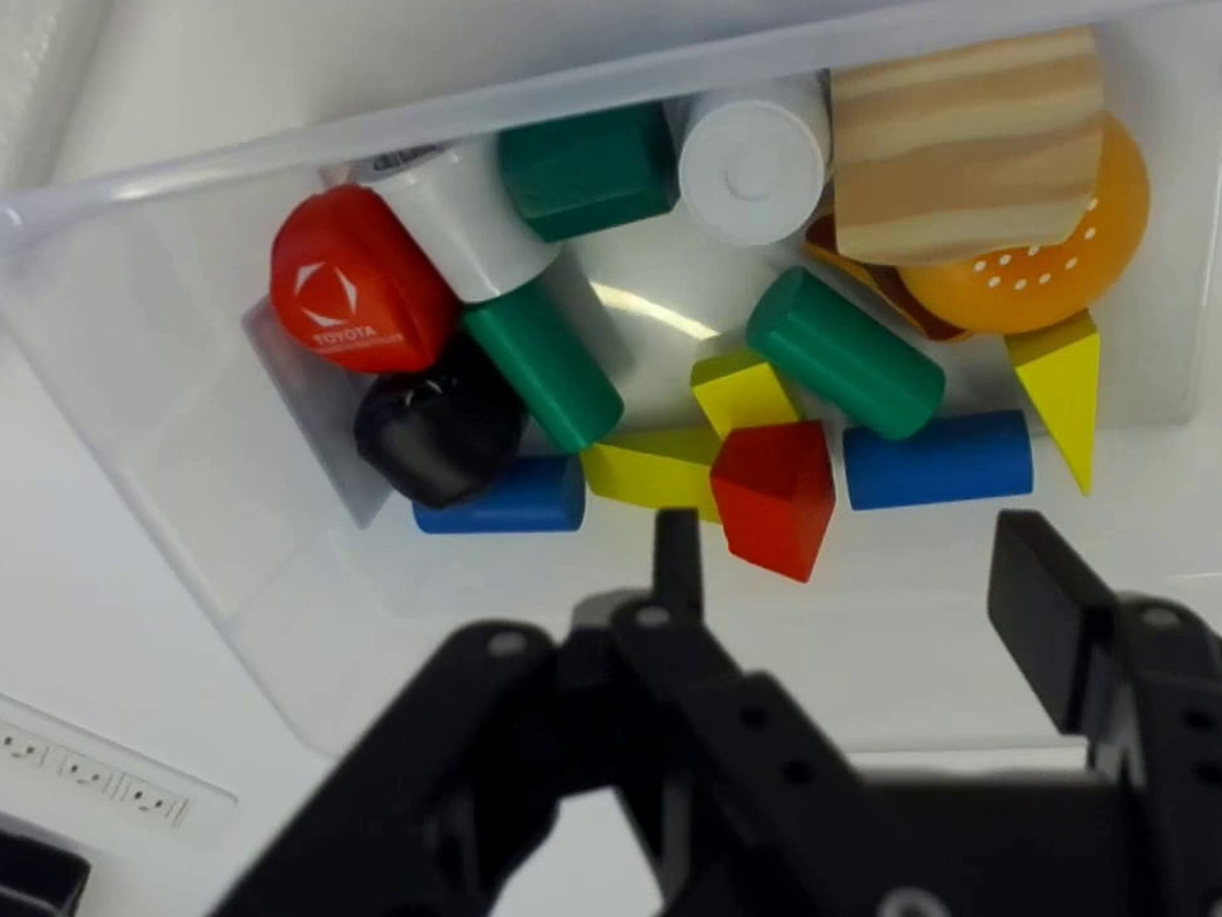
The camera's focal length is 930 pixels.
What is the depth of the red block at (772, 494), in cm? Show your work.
Real size ≈ 4.9 cm
Edges: (765, 425), (782, 575)
Apparent size = √((782 - 765)² + (575 - 425)²) = 151 px
Depth = focal length · real size / apparent size = 930 · 4.9 / 151 = 30.2 cm
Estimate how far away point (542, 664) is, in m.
0.116
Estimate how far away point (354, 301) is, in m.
0.260
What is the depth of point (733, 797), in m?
0.086
